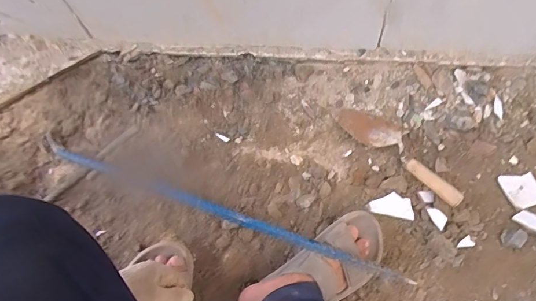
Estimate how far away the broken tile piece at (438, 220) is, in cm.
74.7
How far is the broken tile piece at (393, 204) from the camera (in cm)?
75.5
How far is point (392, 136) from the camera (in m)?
0.755
